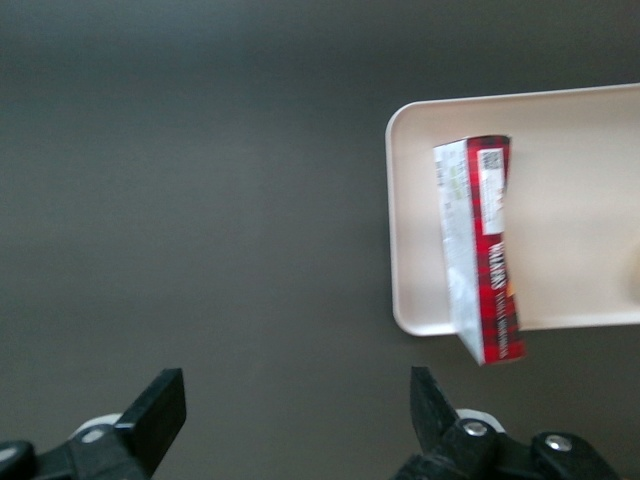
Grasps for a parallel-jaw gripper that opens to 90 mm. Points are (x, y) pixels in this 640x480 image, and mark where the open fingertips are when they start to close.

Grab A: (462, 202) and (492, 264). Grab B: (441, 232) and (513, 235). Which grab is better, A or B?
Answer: B

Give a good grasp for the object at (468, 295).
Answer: [[444, 249], [516, 253]]

